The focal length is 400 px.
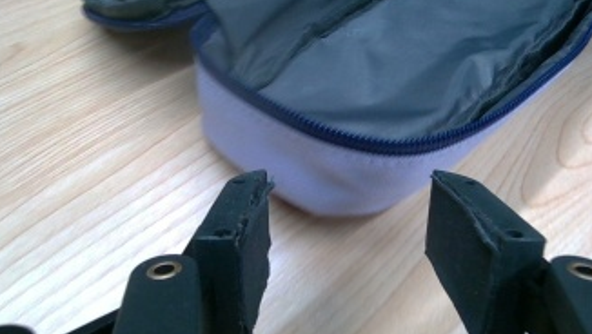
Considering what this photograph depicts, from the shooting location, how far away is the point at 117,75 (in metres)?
0.198

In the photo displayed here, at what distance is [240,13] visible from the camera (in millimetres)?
177

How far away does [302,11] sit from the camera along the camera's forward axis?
19.9 centimetres

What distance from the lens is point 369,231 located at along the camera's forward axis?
148 mm

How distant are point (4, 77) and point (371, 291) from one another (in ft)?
0.652

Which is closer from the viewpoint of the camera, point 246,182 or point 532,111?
point 246,182

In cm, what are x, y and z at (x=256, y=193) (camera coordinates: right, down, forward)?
(-0.9, 0.6, 9.2)

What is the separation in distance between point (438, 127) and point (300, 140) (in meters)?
0.077

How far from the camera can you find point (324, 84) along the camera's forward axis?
0.186 meters

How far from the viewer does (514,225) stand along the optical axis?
0.235ft

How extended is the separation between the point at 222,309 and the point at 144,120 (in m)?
0.129

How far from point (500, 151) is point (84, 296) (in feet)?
0.570

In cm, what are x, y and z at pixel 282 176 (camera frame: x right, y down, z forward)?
(-0.4, 0.3, 13.3)

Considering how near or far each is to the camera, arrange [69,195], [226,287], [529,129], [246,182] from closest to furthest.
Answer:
[226,287] → [246,182] → [69,195] → [529,129]

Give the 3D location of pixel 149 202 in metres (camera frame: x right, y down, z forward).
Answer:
(-0.057, 0.014, 0.156)

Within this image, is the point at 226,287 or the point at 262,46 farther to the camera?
the point at 262,46

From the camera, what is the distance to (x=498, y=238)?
69 mm

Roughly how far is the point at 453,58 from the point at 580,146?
7.0cm

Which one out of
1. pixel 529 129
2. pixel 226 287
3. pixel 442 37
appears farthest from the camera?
pixel 442 37

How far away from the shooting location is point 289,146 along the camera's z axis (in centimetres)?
12.2

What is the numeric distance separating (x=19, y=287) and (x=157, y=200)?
0.174 ft

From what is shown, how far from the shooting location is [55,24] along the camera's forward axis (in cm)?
22.1

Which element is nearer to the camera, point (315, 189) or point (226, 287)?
point (226, 287)
